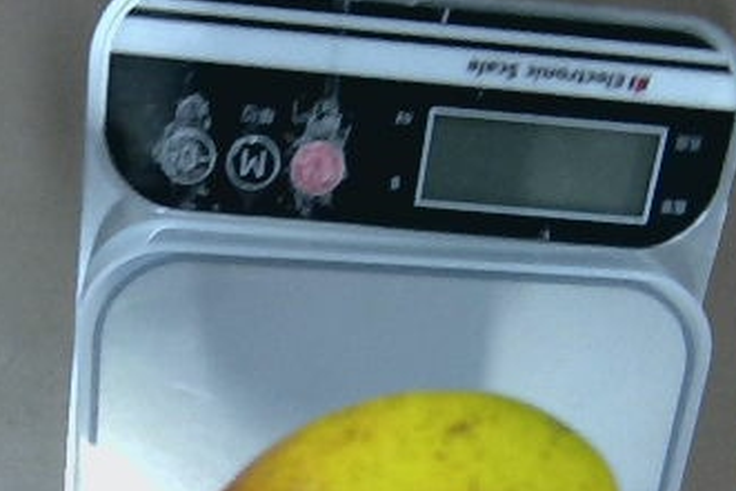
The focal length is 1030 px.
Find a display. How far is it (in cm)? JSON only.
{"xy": [505, 163], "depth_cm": 22.9}
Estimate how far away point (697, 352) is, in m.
0.231
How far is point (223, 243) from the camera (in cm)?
22.0
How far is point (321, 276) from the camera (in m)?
0.221
